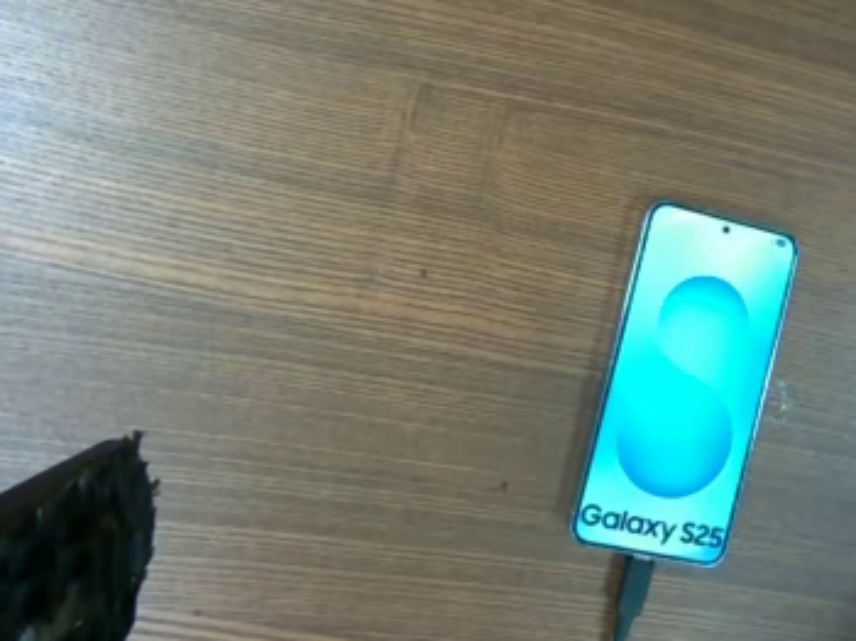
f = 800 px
Prompt: How big is the gap between the gripper tips and the phone at 686,382? No need to be exact.
Response: About 0.25 meters

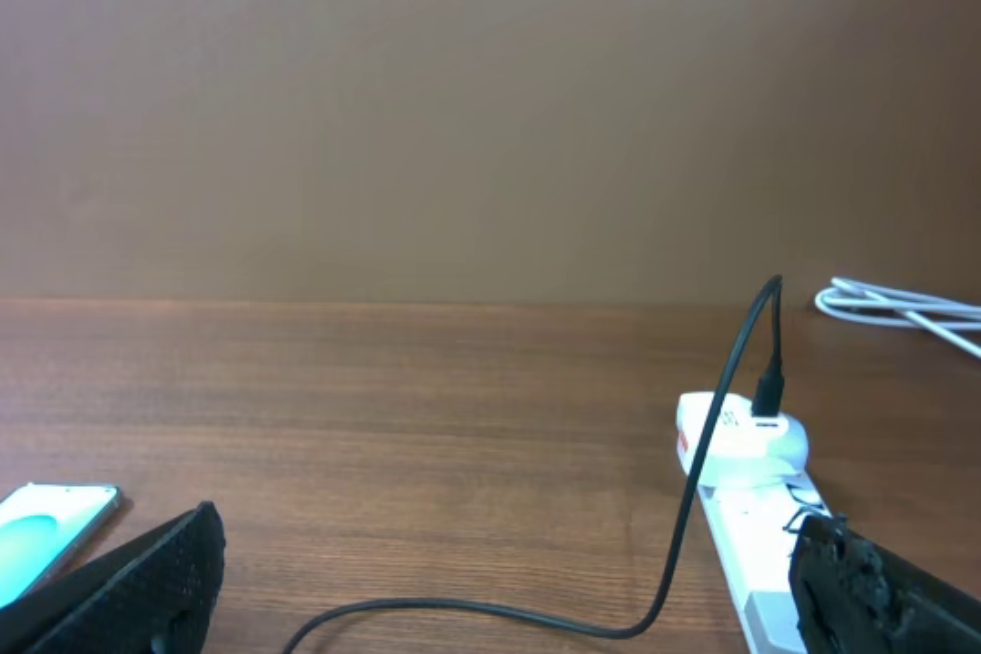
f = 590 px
Prompt: How big is the gap between the gripper tips and the white socket at 752,476? No need to be exact.
Response: About 0.28 meters

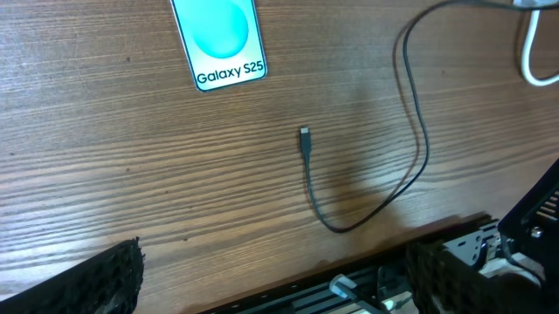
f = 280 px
Prompt: How big is the gap between the gripper tips and the phone at 218,39? No need to be exact.
Response: About 0.22 meters

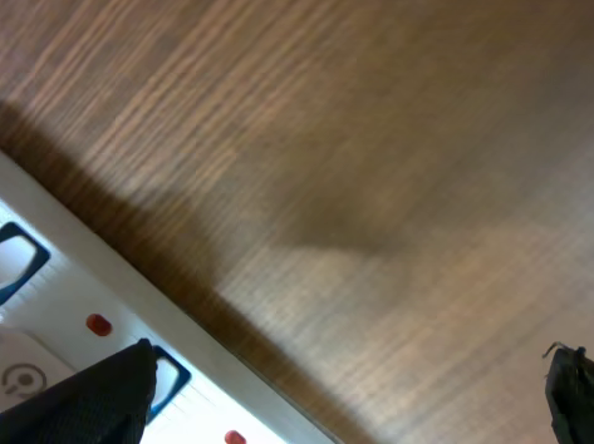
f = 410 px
Prompt: How big is the gap between the gripper tips and the socket at 5,264? No need to be exact.
Response: About 0.10 meters

